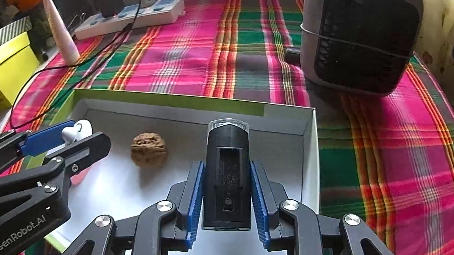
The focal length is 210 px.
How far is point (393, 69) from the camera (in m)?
0.142
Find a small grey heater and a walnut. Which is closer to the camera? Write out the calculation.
Small grey heater: at (362, 15), depth: about 12.4 cm
Walnut: at (148, 147), depth: about 14.5 cm
Comparison: 12.4 < 14.5
Answer: small grey heater
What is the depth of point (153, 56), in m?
0.261
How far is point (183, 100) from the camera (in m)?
0.161
